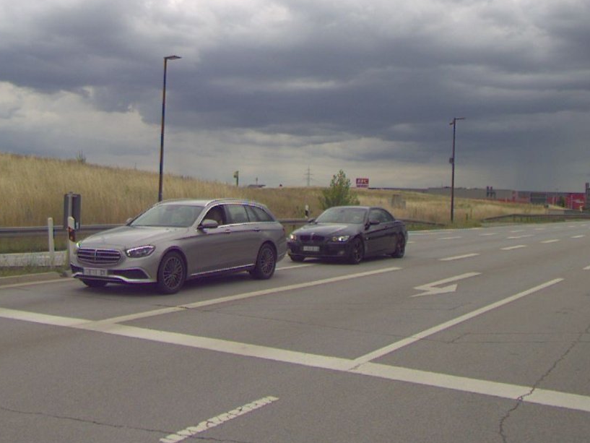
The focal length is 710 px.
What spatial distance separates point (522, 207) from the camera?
68601mm

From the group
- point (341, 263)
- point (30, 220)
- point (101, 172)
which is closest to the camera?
point (341, 263)

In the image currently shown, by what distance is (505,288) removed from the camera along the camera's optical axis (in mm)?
12362

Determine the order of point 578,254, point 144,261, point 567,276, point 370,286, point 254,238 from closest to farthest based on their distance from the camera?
point 144,261, point 370,286, point 254,238, point 567,276, point 578,254

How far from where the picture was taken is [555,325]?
9140mm

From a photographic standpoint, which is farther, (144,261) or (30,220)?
(30,220)

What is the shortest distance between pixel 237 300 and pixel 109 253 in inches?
91.4

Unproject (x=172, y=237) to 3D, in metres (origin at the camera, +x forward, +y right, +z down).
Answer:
(11.40, -1.97, 0.26)

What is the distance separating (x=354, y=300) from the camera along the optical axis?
1038 centimetres

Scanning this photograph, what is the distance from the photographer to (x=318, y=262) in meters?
16.2

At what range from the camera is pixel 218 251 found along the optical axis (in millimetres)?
12487

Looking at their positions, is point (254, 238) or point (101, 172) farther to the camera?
point (101, 172)

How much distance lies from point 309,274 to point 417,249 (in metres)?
7.76

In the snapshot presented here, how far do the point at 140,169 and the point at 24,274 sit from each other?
31308mm

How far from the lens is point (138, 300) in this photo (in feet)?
32.0

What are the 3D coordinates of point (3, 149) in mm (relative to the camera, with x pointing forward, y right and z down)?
(46746, -20139, -4764)

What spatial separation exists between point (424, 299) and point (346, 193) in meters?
31.0

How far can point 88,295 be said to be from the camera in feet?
33.0

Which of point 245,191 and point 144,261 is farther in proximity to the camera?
point 245,191

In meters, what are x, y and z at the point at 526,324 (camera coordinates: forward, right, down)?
(9.18, 2.67, 1.15)

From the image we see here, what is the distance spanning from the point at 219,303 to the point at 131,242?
6.92 feet

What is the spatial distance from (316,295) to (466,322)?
2.40 meters

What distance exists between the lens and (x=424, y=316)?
9328 mm
